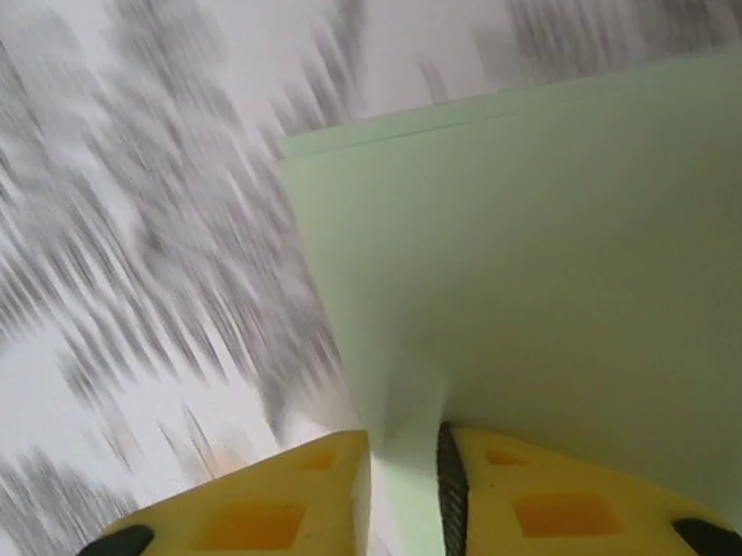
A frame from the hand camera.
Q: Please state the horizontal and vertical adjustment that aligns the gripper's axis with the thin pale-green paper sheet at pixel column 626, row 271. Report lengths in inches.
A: 1.0 inches to the right, 1.4 inches up
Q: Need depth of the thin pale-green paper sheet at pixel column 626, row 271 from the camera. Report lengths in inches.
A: 2.9 inches
